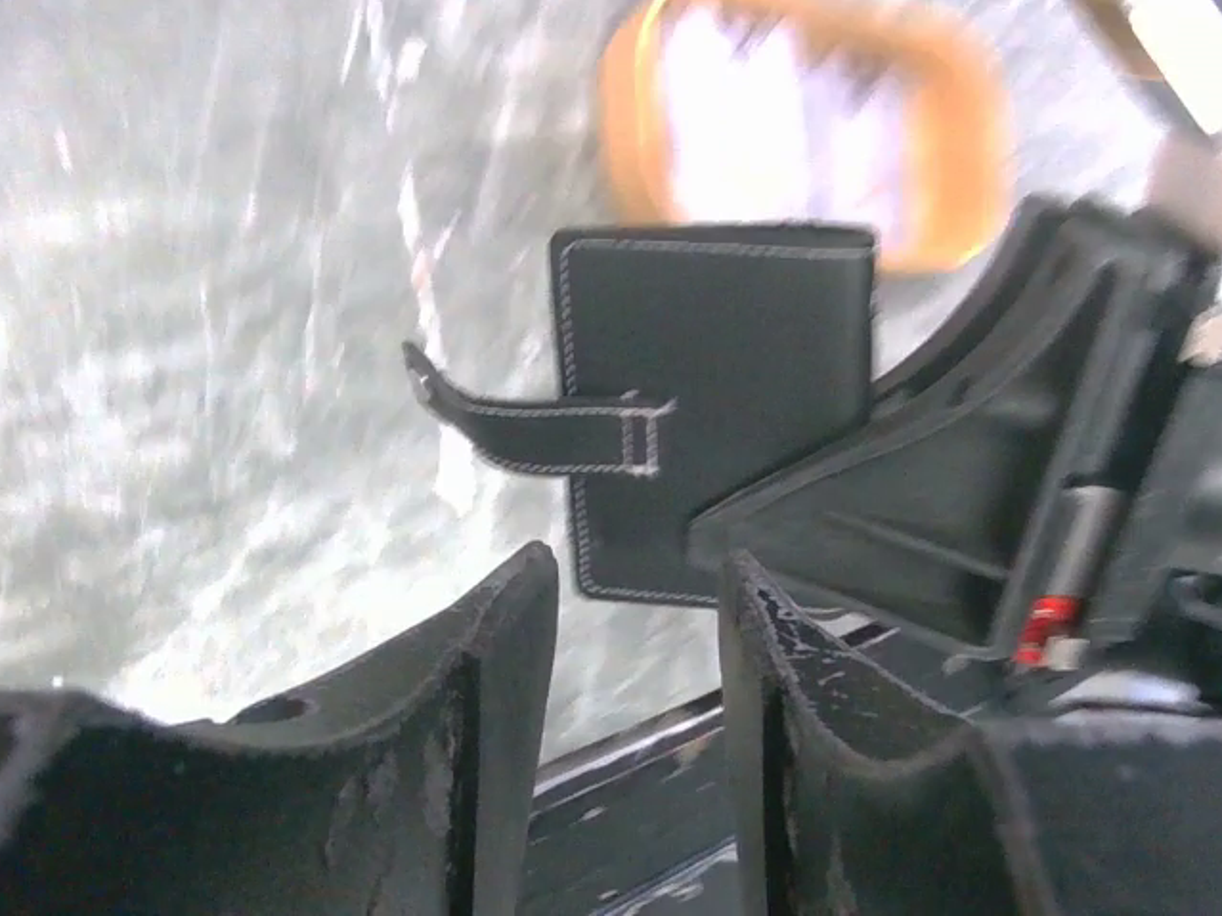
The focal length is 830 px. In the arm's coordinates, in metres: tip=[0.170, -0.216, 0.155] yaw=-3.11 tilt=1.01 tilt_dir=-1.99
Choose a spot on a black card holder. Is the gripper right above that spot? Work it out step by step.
Black card holder: pixel (710, 312)
Spot straight below the gripper: (393, 504)
Error right in the image: about 0.036 m
Error up in the image: about 0.051 m
Image right, in the arm's axes = (cos(yaw), sin(yaw)) = (cos(-3.11), sin(-3.11)) = (-1.000, -0.032)
Image up, in the arm's axes = (-sin(yaw), cos(yaw)) = (0.032, -1.000)
Move = error right * image right + error up * image up = 0.036 * (-1.000, -0.032) + 0.051 * (0.032, -1.000) = (-0.034, -0.052) m
New position = tip + move = (0.170, -0.216) + (-0.034, -0.052) = (0.136, -0.268) m
Length of the move = sqrt((-0.034)^2 + (-0.052)^2) = 0.062 m
Lined up (within 0.02 m)? 0.062 >= 0.02, so no
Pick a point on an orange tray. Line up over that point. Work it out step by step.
Orange tray: pixel (907, 37)
Spot straight below the gripper: (393, 504)
Error right in the image: about 0.216 m
Error up in the image: about 0.205 m
Image right, in the arm's axes = (cos(yaw), sin(yaw)) = (cos(-3.11), sin(-3.11)) = (-1.000, -0.032)
Image up, in the arm's axes = (-sin(yaw), cos(yaw)) = (0.032, -1.000)
Move = error right * image right + error up * image up = 0.216 * (-1.000, -0.032) + 0.205 * (0.032, -1.000) = (-0.209, -0.212) m
New position = tip + move = (0.170, -0.216) + (-0.209, -0.212) = (-0.039, -0.428) m
Length of the move = sqrt((-0.209)^2 + (-0.212)^2) = 0.298 m
Lined up before the move (within 0.02 m)? 0.298 >= 0.02, so no
